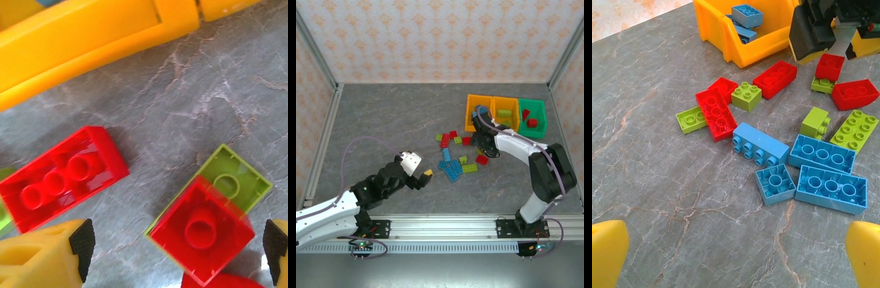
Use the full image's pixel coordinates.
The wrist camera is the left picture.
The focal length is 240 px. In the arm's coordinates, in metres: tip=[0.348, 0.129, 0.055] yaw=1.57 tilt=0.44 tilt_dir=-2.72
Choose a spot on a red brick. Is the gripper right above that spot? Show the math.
Red brick: pixel (202, 230)
Where the gripper would land: (181, 224)
Error right in the picture: about 0.009 m
Error up in the picture: about -0.003 m
Picture right, in the arm's axes = (cos(yaw), sin(yaw)) = (cos(1.57), sin(1.57)) = (0.001, 1.000)
Picture up, in the arm's axes = (-sin(yaw), cos(yaw)) = (-1.000, 0.001)
Move = error right * picture right + error up * picture up = 0.009 * (0.001, 1.000) + (-0.003) * (-1.000, 0.001) = (0.003, 0.009) m
New position = tip + move = (0.348, 0.129) + (0.003, 0.009) = (0.351, 0.138) m
Distance to move = sqrt(0.003^2 + 0.009^2) = 0.009 m
Lined up (within 0.02 m)? 0.009 < 0.02, so yes
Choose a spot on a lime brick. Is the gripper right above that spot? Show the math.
Lime brick: pixel (232, 181)
Where the gripper would land: (181, 224)
Error right in the picture: about 0.022 m
Error up in the picture: about 0.014 m
Picture right, in the arm's axes = (cos(yaw), sin(yaw)) = (cos(1.57), sin(1.57)) = (0.001, 1.000)
Picture up, in the arm's axes = (-sin(yaw), cos(yaw)) = (-1.000, 0.001)
Move = error right * picture right + error up * picture up = 0.022 * (0.001, 1.000) + 0.014 * (-1.000, 0.001) = (-0.014, 0.022) m
New position = tip + move = (0.348, 0.129) + (-0.014, 0.022) = (0.334, 0.151) m
Distance to move = sqrt((-0.014)^2 + 0.022^2) = 0.026 m
Lined up (within 0.02 m)? 0.026 >= 0.02, so no
